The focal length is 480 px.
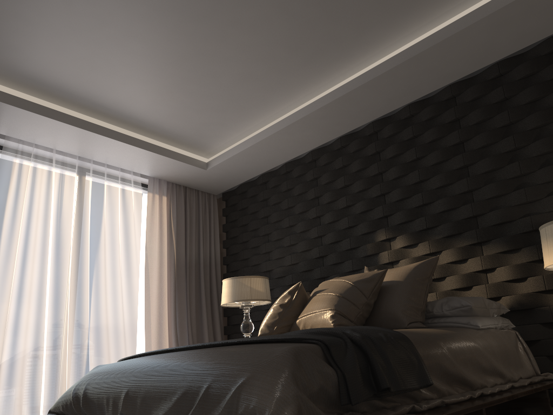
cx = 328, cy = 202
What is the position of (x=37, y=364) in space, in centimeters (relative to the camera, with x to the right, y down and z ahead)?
(-235, 131, 384)

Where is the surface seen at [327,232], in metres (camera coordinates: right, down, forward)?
(-0.01, 0.28, 4.52)

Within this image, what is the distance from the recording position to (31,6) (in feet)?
9.53

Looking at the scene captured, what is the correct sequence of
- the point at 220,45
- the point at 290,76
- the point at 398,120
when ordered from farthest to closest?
1. the point at 398,120
2. the point at 290,76
3. the point at 220,45

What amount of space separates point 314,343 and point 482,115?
95.4 inches

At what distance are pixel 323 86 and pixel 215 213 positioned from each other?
99.8 inches

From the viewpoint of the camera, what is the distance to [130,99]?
400cm

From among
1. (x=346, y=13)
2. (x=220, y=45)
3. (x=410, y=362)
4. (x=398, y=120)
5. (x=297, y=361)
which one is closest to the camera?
(x=297, y=361)

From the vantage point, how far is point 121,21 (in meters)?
3.09

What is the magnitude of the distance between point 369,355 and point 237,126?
10.6 ft

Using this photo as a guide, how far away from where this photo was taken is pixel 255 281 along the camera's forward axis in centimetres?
429

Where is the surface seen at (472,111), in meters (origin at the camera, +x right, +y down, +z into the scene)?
(1.11, -0.71, 3.66)

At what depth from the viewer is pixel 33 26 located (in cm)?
307

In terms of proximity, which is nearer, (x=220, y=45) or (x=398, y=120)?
(x=220, y=45)

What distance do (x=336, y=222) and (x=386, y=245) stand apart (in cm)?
64

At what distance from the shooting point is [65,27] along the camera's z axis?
10.2 ft

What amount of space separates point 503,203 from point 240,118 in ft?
8.11

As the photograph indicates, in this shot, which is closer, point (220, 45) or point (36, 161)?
point (220, 45)

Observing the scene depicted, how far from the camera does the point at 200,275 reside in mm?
5400

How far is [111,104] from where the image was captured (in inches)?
160

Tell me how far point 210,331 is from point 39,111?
2.80 metres

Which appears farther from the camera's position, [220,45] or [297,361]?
[220,45]

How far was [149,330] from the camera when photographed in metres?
4.76
